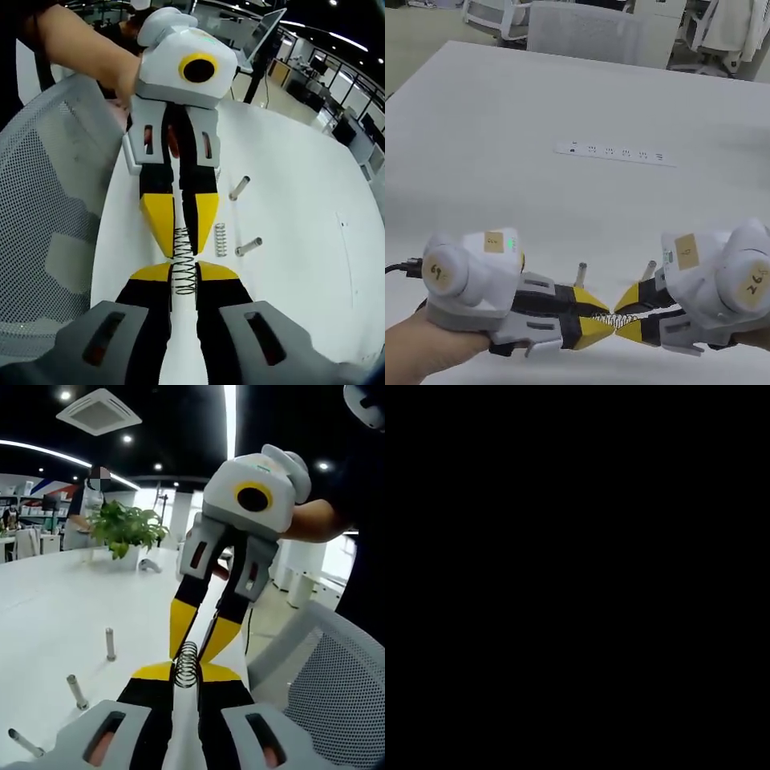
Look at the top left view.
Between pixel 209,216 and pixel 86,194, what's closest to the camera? pixel 209,216
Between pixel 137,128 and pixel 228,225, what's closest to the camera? pixel 137,128
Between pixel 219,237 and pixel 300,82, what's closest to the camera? pixel 219,237
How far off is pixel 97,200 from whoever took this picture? 25.9 cm
